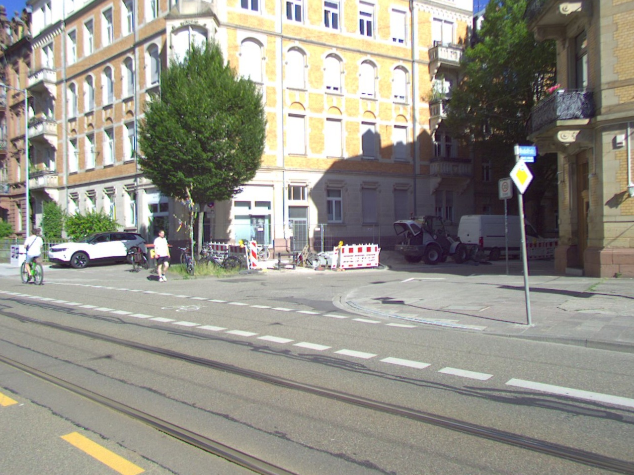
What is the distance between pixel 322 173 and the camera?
29773 millimetres

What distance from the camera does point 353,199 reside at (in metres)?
30.9

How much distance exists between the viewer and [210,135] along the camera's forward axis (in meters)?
19.4

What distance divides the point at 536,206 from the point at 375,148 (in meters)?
11.5

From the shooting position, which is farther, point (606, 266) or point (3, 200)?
point (3, 200)

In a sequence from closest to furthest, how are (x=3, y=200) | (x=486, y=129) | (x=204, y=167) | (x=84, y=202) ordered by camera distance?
(x=204, y=167)
(x=486, y=129)
(x=84, y=202)
(x=3, y=200)

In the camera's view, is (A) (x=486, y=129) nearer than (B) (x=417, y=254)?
No

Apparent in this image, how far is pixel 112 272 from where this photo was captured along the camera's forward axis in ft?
68.2

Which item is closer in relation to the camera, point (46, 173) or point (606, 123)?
point (606, 123)

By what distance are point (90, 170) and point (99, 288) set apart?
69.4ft

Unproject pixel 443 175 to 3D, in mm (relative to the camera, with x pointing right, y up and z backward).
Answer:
(8307, 3954, -33097)

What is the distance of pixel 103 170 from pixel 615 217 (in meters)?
28.4

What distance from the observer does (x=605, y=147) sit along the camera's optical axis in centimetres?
1415

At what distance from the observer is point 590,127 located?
1467cm

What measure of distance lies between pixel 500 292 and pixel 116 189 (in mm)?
25590

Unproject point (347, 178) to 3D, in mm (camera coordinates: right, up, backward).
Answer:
(1816, 3554, -30661)

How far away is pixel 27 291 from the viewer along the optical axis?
13719 mm

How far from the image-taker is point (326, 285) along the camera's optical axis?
15479mm

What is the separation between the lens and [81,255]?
2280 centimetres

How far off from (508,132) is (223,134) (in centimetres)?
1974

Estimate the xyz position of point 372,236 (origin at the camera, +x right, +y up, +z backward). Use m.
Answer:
(3.49, 0.06, -31.56)

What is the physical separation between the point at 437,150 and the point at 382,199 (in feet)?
19.9

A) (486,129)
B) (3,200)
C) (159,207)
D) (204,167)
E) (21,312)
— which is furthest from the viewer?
(3,200)
